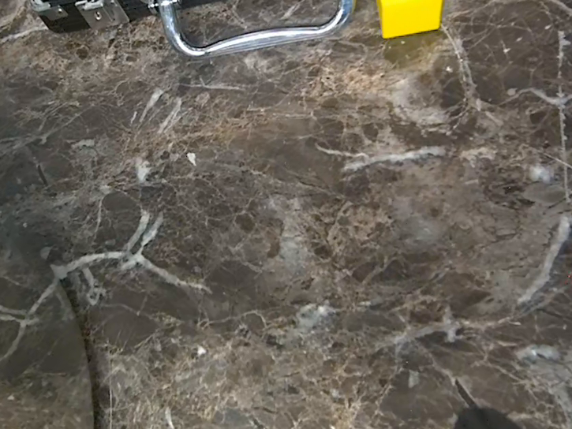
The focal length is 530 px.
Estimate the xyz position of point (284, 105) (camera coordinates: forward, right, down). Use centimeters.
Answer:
(28.7, -0.2, -5.6)

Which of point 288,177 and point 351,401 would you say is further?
point 288,177

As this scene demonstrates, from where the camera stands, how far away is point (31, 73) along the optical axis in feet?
1.047

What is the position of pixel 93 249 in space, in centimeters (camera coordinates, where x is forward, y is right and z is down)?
(27.7, -10.4, 1.8)

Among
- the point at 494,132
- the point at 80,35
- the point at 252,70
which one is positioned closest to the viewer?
the point at 494,132

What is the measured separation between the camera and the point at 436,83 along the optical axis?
0.276 m

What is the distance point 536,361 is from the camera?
0.239m

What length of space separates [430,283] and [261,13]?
0.162 m

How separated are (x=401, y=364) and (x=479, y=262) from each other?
2.07 inches

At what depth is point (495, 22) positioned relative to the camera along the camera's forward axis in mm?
278

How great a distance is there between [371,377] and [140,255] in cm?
12.0

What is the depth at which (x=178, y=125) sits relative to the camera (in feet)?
0.952

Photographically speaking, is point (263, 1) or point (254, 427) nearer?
point (254, 427)

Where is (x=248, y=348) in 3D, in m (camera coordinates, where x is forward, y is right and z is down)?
(0.254, -0.020, 0.055)

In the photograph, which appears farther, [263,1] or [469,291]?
[263,1]

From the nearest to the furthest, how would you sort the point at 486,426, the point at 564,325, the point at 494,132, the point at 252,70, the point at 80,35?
the point at 486,426, the point at 564,325, the point at 494,132, the point at 252,70, the point at 80,35

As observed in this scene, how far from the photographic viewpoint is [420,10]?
263 mm

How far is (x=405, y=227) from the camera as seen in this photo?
26.0cm

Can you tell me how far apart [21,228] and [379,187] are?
0.197m

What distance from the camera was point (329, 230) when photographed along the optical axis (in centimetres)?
26.4

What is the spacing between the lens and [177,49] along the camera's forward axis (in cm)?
29.3

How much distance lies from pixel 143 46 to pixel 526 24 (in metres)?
0.206
